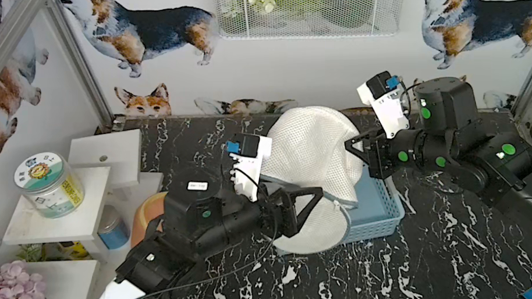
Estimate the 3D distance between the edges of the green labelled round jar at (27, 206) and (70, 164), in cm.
9.9
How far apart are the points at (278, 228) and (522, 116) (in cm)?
97.3
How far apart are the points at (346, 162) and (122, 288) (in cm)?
39.2
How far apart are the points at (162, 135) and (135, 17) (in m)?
0.323
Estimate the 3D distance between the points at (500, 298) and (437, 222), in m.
0.202
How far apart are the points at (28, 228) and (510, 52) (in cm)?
116.1
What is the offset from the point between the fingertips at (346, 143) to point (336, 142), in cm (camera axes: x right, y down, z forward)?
-1.8, -0.3, -1.4
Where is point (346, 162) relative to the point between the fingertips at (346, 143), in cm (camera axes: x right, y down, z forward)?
0.1, 3.1, 0.8
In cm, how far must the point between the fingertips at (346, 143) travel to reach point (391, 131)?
11.1
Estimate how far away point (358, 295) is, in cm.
90.6
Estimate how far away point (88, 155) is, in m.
0.955
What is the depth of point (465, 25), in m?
1.077
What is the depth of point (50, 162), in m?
0.729
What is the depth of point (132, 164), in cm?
93.8
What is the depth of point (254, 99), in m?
1.240
